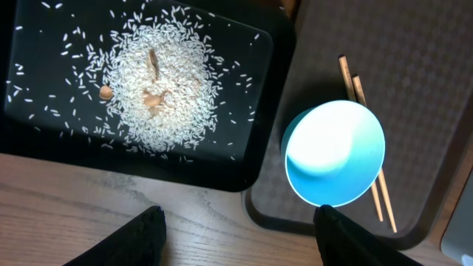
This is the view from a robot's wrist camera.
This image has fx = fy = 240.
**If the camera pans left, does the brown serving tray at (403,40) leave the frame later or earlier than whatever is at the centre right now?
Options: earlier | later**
earlier

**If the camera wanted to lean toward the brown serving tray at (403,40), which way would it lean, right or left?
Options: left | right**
right

